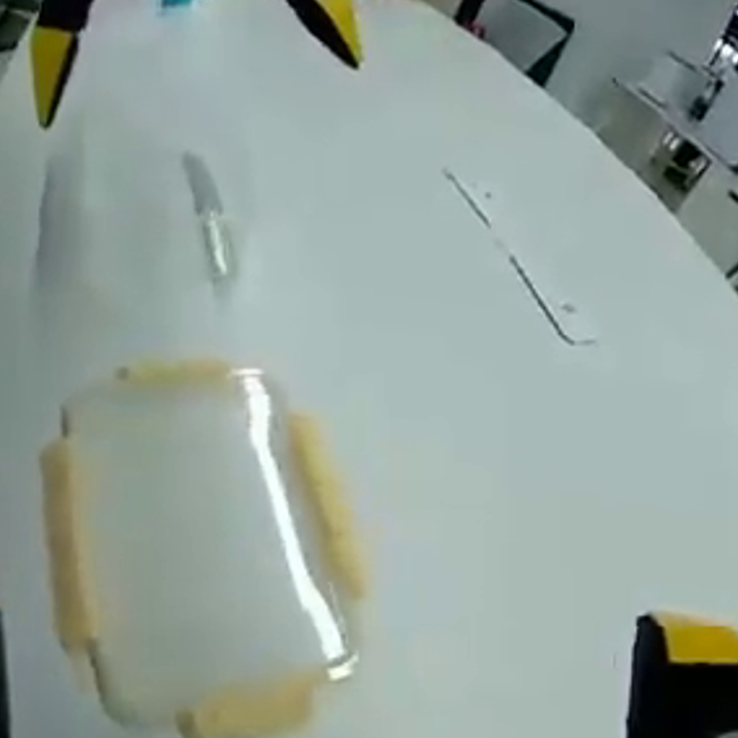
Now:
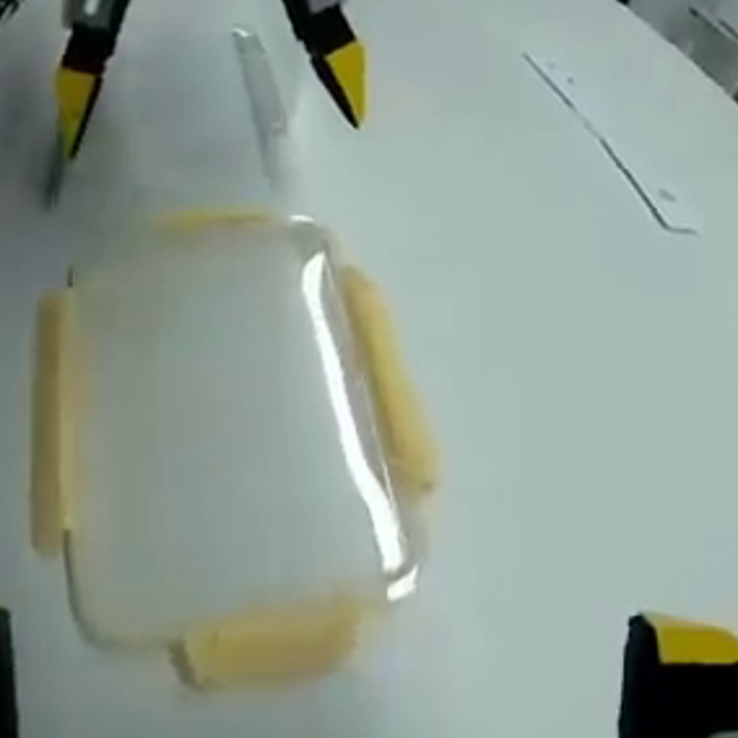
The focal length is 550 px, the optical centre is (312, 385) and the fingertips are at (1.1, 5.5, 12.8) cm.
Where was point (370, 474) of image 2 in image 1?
[312, 586]
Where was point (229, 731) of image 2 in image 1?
out of view
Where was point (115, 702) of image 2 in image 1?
out of view
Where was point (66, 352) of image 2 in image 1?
[75, 498]
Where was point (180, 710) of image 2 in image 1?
out of view
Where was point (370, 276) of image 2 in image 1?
[309, 418]
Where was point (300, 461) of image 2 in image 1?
[260, 573]
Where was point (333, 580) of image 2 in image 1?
[292, 665]
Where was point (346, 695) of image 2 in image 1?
out of view
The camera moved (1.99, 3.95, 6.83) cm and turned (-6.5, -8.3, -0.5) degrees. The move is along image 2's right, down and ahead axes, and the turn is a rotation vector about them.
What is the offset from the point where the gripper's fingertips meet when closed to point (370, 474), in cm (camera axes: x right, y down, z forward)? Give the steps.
Match in image 1: (312, 586)
Lens distortion: too large to triangulate
Estimated depth ~ 23.1 cm
Right of the camera = (x - centre x) * depth / focal length = (370 - 312) * 23.1 / 550 = 2.4 cm
Down from the camera = (y - centre y) * depth / focal length = (474 - 385) * 23.1 / 550 = 3.7 cm
Offset = (right, down, depth) - fingertips = (2.4, 3.7, 23.1) - (1.1, 5.5, 12.8) = (1.3, -1.8, 10.3) cm
Would the fingertips close on that exact spot? no
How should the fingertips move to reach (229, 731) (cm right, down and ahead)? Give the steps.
Match in image 1: out of view, so can't triangulate
Estimated depth ~ 17.0 cm
Right of the camera ~ -3.0 cm
Down from the camera ~ 12.6 cm
Offset = (right, down, depth) - fingertips = (-3.0, 12.6, 17.0) - (1.1, 5.5, 12.8) = (-4.1, 7.1, 4.2) cm
Would the fingertips close on that exact spot? no
